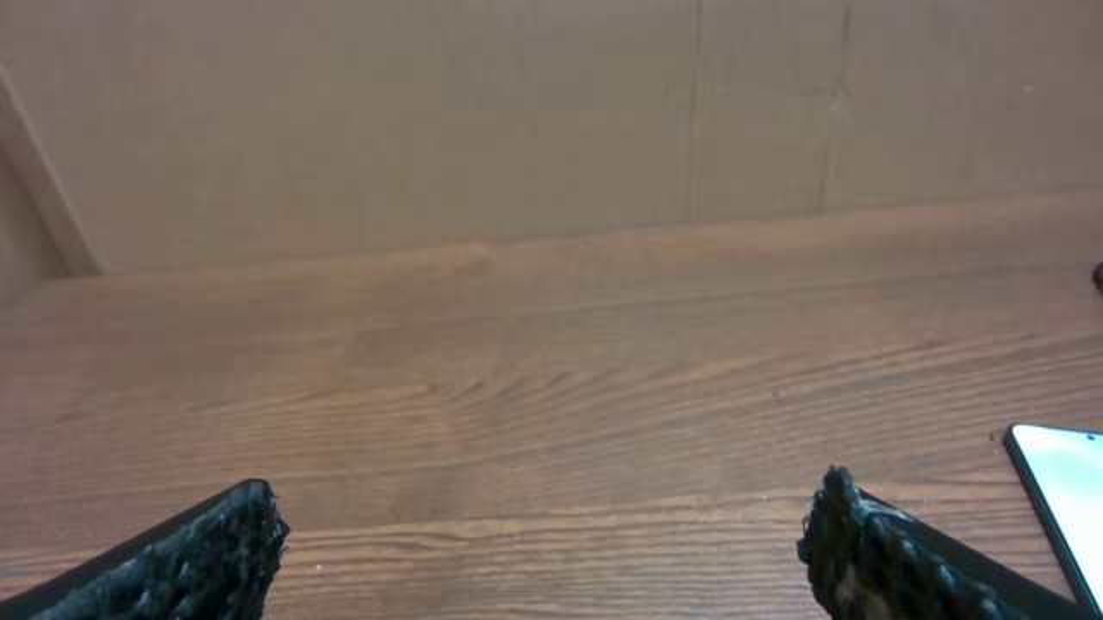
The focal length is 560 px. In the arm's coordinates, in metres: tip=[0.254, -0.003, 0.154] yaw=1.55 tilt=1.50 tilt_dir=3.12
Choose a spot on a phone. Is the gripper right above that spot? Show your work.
Phone: pixel (1055, 453)
Going straight down, the gripper lands: below the picture
Gap right in the picture ≈ 0.255 m
Gap up in the picture ≈ 0.148 m
Picture right, in the arm's axes = (cos(yaw), sin(yaw)) = (cos(1.55), sin(1.55)) = (0.021, 1.000)
Picture up, in the arm's axes = (-sin(yaw), cos(yaw)) = (-1.000, 0.021)
Move = gap right * picture right + gap up * picture up = 0.255 * (0.021, 1.000) + 0.148 * (-1.000, 0.021) = (-0.143, 0.258) m
Goal = tip + move = (0.254, -0.003) + (-0.143, 0.258) = (0.111, 0.255) m
Distance to move = sqrt((-0.143)^2 + 0.258^2) = 0.295 m
Lined up (within 0.02 m)? 0.295 >= 0.02, so no
